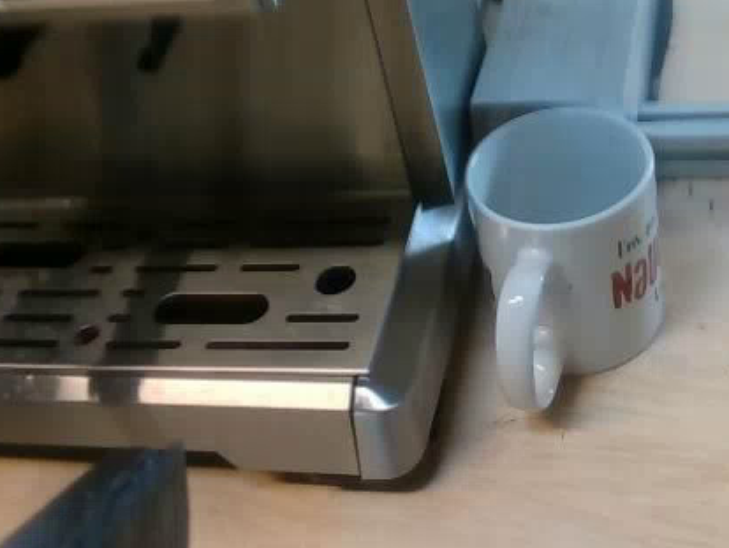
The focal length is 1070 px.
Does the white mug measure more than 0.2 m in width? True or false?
false
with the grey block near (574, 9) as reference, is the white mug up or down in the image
down
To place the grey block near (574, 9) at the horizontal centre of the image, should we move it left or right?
left
